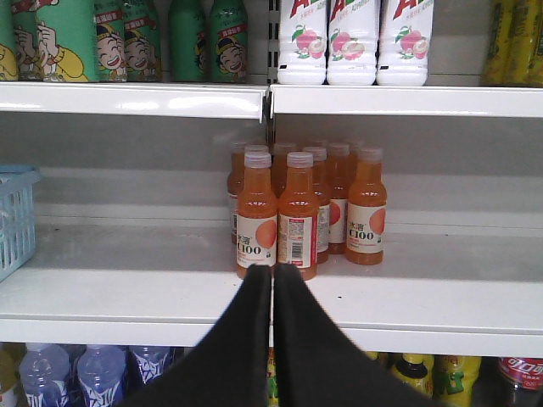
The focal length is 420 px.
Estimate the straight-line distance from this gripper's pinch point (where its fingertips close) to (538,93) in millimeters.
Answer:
446

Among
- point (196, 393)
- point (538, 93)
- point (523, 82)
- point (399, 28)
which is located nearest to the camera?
point (196, 393)

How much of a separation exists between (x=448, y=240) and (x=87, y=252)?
67.6cm

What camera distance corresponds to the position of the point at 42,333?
54.6 cm

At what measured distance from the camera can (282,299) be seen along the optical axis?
9.4 cm

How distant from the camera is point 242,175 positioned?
71.4cm

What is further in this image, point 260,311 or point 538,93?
point 538,93

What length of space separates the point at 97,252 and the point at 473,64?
2.473ft

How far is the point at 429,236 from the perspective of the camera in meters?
0.846

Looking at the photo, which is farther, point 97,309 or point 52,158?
point 52,158

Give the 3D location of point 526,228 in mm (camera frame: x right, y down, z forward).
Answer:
(517, 75, 848)

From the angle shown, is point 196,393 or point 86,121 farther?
point 86,121

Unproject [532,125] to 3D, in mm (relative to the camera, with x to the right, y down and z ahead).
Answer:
(500, -126, 801)

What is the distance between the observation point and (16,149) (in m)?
0.844

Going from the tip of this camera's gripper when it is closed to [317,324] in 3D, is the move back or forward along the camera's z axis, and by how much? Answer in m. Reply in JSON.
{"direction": "back", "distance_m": 0.036}

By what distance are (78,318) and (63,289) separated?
8.9cm

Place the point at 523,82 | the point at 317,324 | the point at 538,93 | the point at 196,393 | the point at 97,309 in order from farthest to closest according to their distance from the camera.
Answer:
the point at 523,82 → the point at 97,309 → the point at 538,93 → the point at 317,324 → the point at 196,393

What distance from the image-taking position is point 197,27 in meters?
0.719

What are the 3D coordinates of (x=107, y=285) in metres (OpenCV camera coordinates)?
(-0.242, 0.141, 0.631)

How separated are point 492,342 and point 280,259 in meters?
0.303

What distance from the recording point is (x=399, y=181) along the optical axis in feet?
2.759

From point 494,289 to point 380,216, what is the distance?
0.197 meters

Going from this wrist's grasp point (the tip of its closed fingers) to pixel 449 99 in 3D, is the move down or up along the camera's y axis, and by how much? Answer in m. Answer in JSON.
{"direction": "up", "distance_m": 0.128}

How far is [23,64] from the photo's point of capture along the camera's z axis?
0.532 metres

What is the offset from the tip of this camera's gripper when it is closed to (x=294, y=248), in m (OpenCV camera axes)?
(0.039, 0.058, 0.515)

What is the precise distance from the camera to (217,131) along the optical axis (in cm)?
82.8

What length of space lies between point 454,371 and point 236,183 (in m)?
0.486
